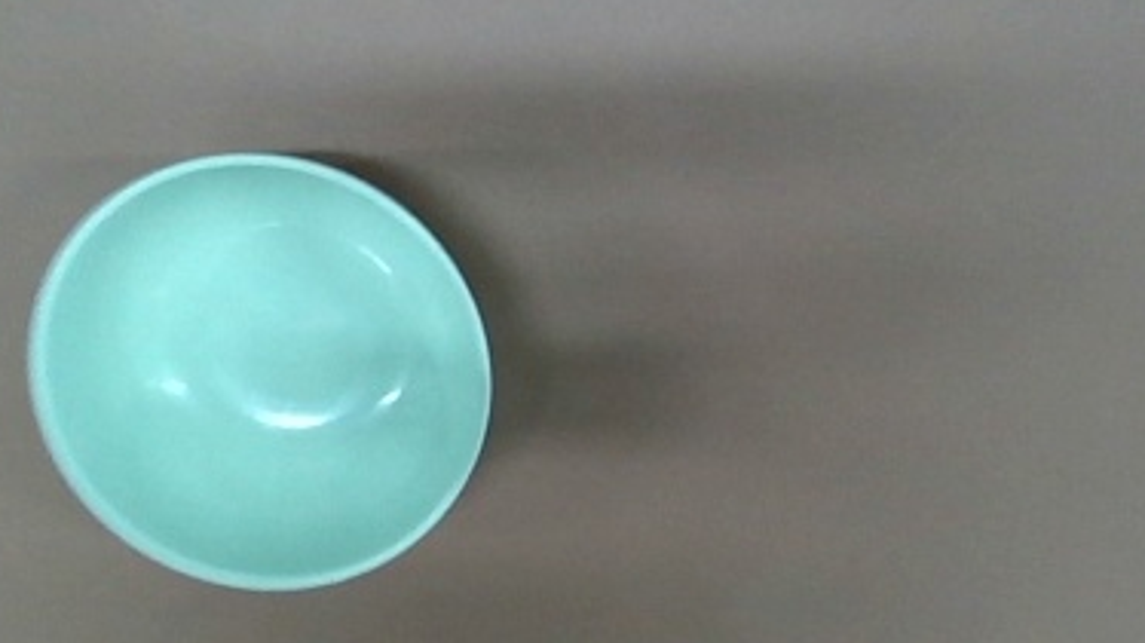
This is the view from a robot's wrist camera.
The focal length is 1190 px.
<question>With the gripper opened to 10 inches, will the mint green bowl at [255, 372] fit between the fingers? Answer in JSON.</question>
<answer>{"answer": true}</answer>
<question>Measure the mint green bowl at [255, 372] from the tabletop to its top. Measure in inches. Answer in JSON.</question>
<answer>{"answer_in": 1.9}</answer>
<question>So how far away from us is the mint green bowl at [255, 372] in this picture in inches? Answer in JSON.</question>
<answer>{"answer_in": 15.6}</answer>
